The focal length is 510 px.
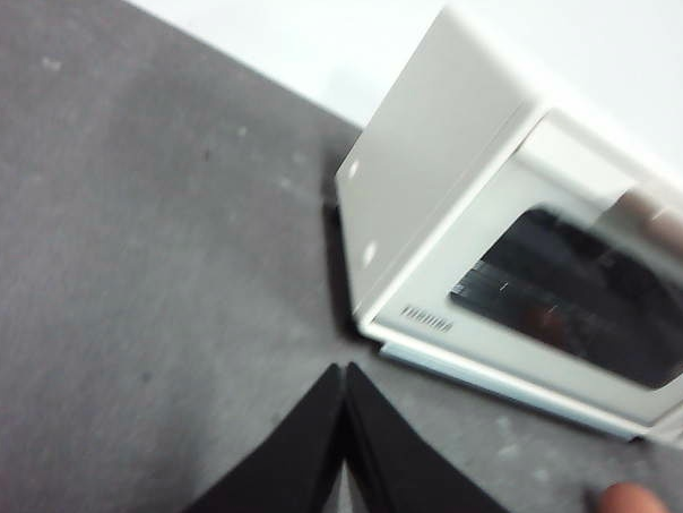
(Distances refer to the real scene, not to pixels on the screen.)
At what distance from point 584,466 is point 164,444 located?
0.338m

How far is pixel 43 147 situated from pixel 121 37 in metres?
0.254

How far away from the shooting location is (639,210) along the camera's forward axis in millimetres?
285

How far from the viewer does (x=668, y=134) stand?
0.778m

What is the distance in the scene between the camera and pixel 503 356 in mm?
379

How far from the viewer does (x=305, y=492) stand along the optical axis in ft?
0.254

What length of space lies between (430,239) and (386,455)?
233 millimetres

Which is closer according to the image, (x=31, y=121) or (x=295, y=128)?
(x=31, y=121)

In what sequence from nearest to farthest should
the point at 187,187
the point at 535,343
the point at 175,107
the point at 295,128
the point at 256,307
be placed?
the point at 256,307, the point at 535,343, the point at 187,187, the point at 175,107, the point at 295,128

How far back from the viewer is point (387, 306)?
1.104 feet

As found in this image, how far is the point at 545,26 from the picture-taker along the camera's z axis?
66.7 cm

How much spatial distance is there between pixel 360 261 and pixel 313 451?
29.1 cm

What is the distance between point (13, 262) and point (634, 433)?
0.493m

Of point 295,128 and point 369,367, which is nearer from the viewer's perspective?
point 369,367

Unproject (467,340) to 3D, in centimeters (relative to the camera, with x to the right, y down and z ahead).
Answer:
(9.0, 5.9, 36.5)

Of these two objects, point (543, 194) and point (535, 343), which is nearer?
point (543, 194)

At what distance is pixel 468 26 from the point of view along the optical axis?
1.203 ft

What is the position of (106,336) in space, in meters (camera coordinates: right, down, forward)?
(-0.122, 0.042, 0.270)

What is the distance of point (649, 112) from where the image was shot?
75.0cm

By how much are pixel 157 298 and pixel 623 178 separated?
0.275 m

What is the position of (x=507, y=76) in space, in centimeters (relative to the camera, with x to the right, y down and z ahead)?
(9.4, -10.2, 29.1)

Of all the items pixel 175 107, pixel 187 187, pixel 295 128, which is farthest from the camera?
pixel 295 128

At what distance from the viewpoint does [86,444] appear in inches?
8.86
